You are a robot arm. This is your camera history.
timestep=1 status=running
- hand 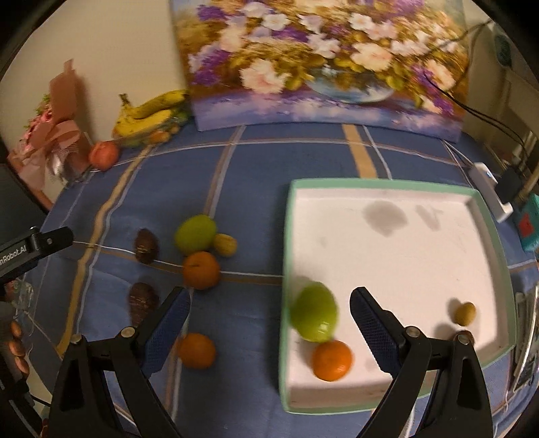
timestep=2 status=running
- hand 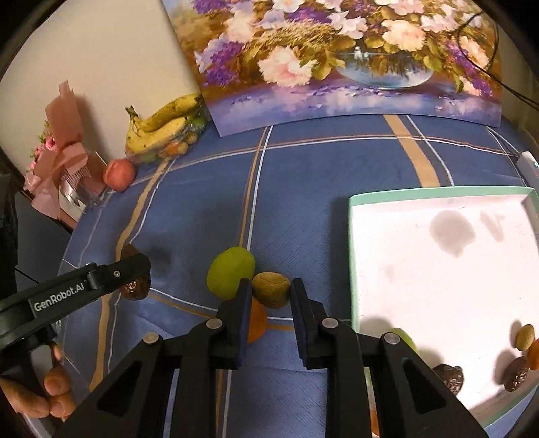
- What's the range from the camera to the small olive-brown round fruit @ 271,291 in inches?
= 4.8
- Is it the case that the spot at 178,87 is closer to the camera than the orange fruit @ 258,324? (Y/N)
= N
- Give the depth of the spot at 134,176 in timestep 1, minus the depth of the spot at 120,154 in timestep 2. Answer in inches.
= -5.9
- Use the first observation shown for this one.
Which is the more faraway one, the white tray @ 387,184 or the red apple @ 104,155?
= red apple
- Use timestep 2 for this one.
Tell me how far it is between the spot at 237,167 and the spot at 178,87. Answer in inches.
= 10.5
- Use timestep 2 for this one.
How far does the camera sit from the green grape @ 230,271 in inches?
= 6.6
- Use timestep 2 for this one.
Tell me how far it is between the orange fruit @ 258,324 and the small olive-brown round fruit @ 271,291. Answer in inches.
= 1.8
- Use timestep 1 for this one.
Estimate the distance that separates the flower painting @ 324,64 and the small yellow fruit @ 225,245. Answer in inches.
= 13.1
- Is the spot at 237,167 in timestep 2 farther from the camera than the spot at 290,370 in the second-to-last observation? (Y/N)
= Y
